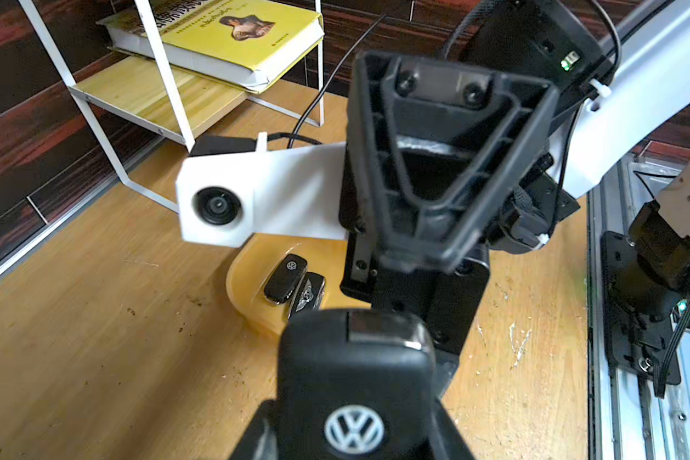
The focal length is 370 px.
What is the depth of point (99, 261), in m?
0.494
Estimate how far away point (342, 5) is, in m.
0.687
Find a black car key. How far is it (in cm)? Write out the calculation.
Location: (287, 274)
Edge pixels: (272, 302), (297, 255)
Size in the image = √((297 − 272)² + (302 − 255)²) = 53 px
Actual size ≈ 6.3 cm
Distance from the camera = focal length × actual size ÷ size in the image = 370 × 6.3 ÷ 53 = 44.0 cm
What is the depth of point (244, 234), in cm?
16.2
